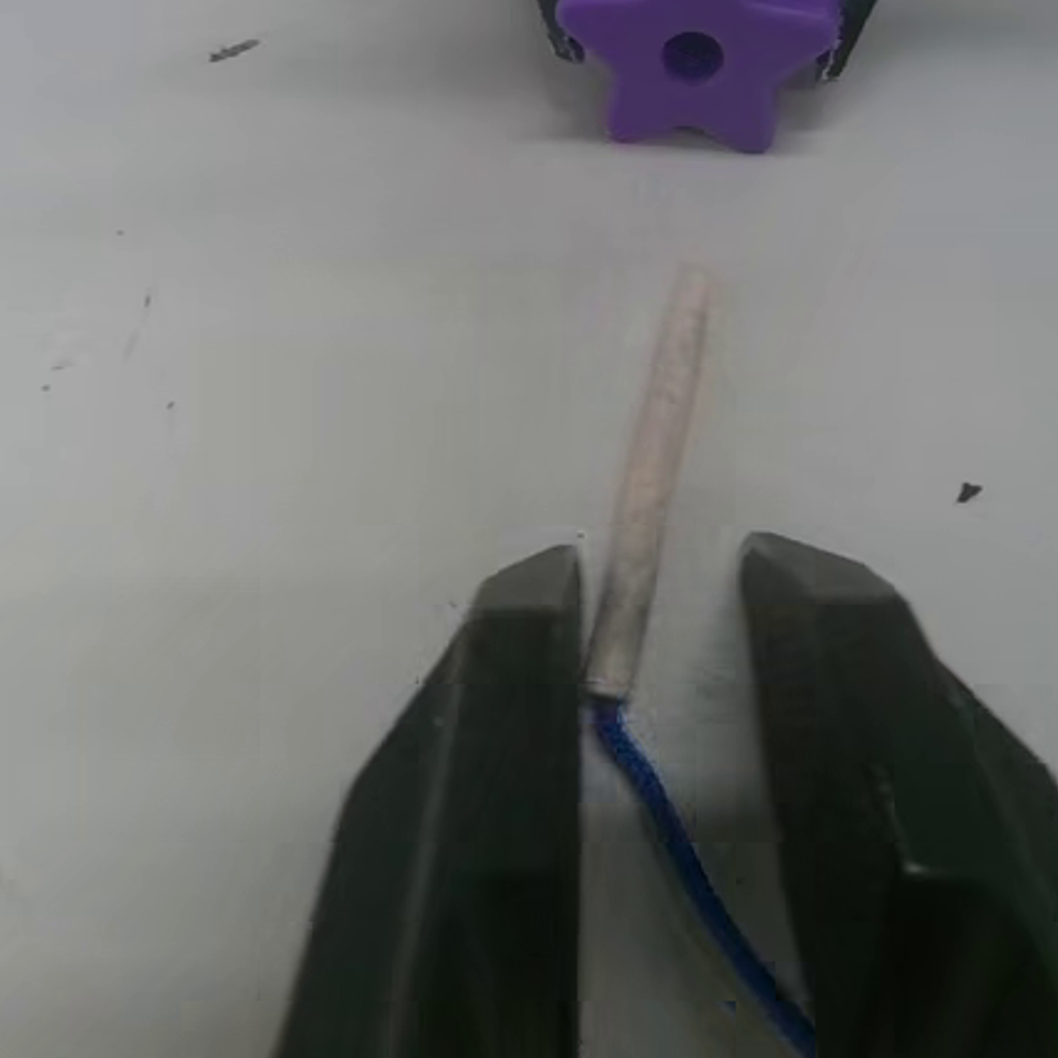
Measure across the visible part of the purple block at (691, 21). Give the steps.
Real size ~ 3.2 cm
Opposite edges: (558, 21), (838, 21)
Apparent size = 838 - 558 = 280 px
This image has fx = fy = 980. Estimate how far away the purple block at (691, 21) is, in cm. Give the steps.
Distance = focal length * real size / apparent size = 980 * 3.2 / 280 = 11.2 cm
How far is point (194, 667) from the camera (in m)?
0.099
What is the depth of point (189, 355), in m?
0.118
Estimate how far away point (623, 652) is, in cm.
9.6
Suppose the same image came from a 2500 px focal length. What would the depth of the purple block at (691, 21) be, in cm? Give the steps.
Distance = focal length * real size / apparent size = 2500 * 3.2 / 280 = 28.6 cm
